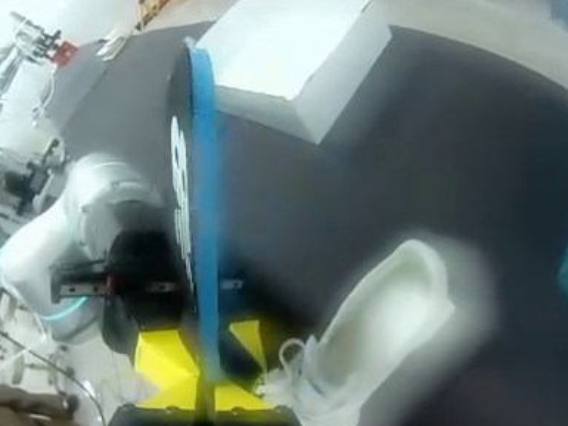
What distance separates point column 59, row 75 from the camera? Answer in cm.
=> The depth is 246.4 centimetres.
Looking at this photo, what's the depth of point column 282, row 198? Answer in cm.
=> It's roughly 47.3 centimetres from the lens.
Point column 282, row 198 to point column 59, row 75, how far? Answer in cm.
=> approx 337.9 centimetres
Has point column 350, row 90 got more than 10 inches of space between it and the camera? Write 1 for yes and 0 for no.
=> 1
